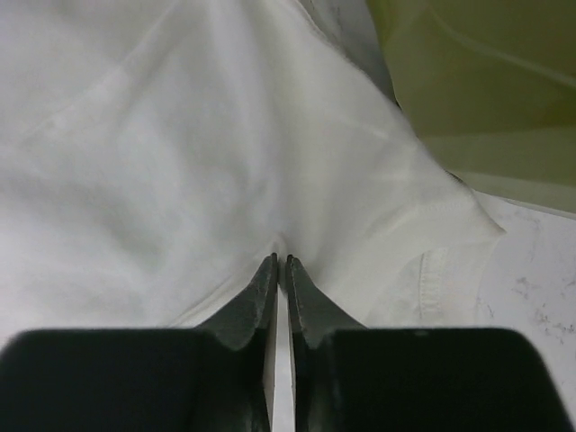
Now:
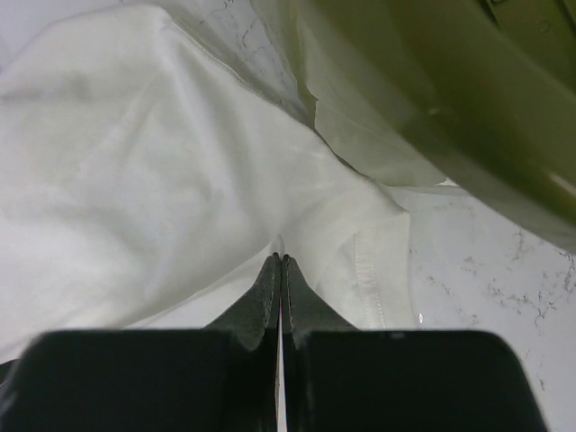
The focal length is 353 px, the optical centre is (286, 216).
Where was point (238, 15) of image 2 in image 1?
out of view
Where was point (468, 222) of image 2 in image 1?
[531, 237]
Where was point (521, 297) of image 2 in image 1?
[568, 326]
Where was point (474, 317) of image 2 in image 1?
hidden
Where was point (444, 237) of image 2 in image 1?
[501, 252]
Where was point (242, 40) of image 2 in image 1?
out of view
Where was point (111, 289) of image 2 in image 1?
[66, 283]
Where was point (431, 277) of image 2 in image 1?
[478, 297]
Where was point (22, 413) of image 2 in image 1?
on the gripper
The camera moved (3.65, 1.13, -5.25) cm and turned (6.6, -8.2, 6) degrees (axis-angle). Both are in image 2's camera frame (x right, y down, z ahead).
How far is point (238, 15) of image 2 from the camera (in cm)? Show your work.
Match in image 1: out of view, so can't triangulate
Depth by eye ≈ 19.8 cm
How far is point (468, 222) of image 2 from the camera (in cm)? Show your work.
Match in image 1: (531, 237)
Lens distortion: small
With the camera's turn undone = (531, 237) rotated by (-6.6, 8.2, -6) degrees = (621, 251)
Parallax in x = 621 - 468 = 153 px
Pixels from centre = 621 - 286 = 335 px
Depth = (focal length · move right - pixels from centre · move ahead) / parallax = (353 · 3.65 - 335 · (-5.25)) / 153 = (1288.45 - (-1758.75)) / 153 = 3047.2 / 153 = 19.9 cm
